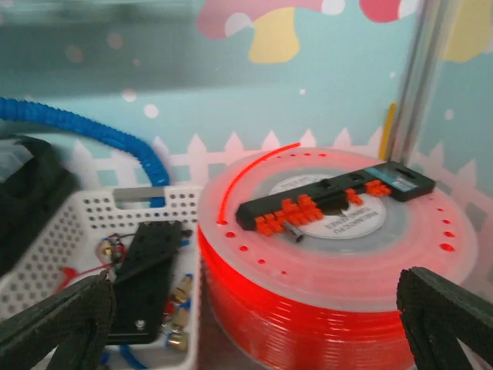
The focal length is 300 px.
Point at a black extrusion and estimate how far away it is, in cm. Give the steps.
Position in the image: (144, 277)
Endpoints: (116, 276), (169, 288)
Apparent span = sqrt((169 - 116)^2 + (288 - 276)^2) = 54 px
Physical span ≈ 6.9 cm
Depth = focal length * physical span / apparent span = 300 * 6.9 / 54 = 38.3 cm
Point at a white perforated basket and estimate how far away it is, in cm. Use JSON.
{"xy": [89, 216], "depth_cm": 46.4}
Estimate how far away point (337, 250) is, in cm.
29.0
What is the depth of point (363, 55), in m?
0.430
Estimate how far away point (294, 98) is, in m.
0.450
